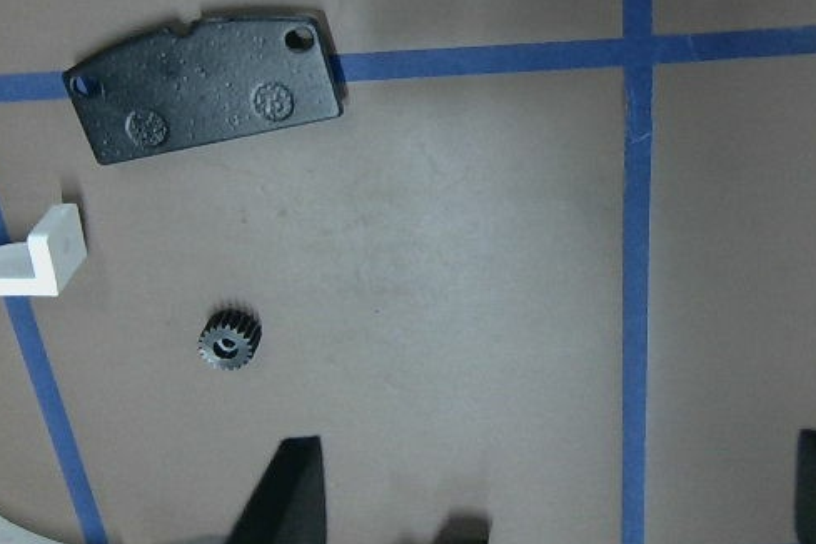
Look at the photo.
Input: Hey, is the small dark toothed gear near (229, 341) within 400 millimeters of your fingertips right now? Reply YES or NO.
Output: YES
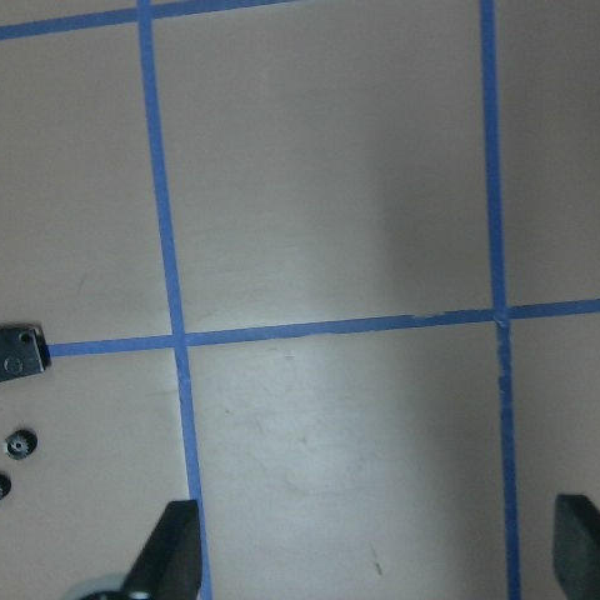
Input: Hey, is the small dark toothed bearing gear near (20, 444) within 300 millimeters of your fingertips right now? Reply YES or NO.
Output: NO
